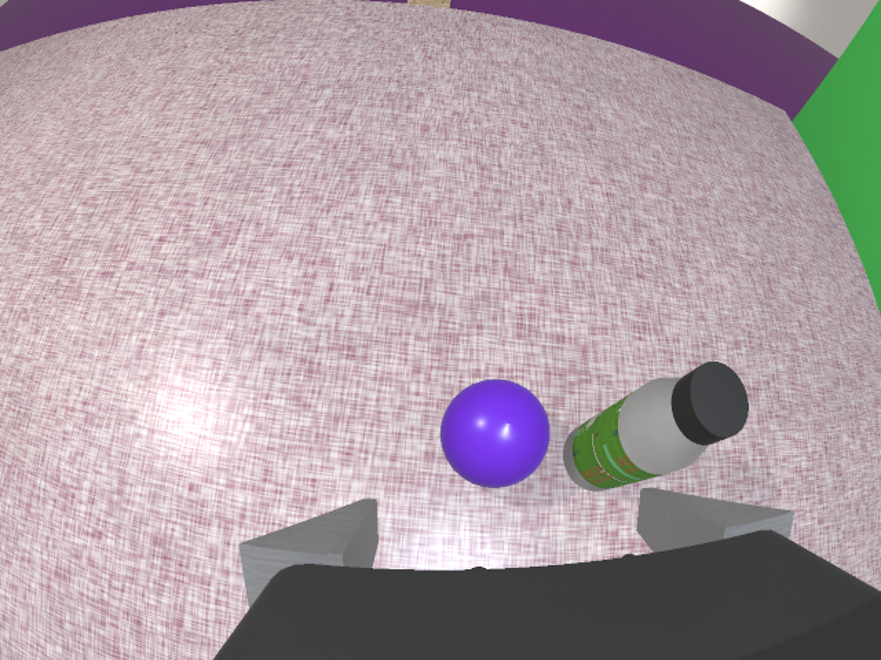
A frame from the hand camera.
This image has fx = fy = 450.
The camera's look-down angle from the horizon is 64°.
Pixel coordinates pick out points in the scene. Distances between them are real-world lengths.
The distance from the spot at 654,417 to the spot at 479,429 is 8 cm.
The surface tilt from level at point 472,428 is 35°.
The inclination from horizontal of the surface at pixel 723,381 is 0°.
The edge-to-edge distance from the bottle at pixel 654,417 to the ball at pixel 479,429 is 2 cm.
